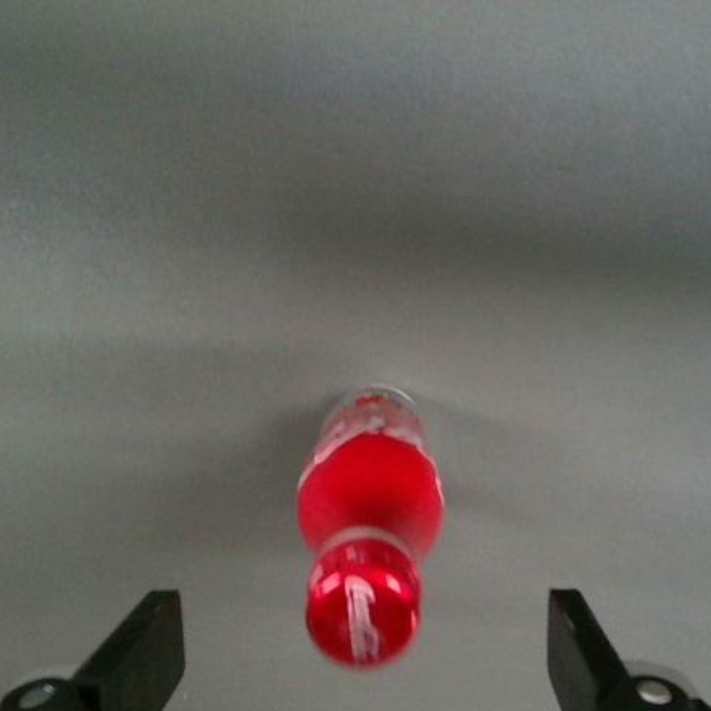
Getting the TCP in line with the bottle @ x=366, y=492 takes 0.1 cm right and 2.0 cm up.
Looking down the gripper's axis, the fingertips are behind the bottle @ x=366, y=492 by 2.8 cm.
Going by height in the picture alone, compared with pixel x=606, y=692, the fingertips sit higher.
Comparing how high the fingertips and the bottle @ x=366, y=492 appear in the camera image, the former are lower.
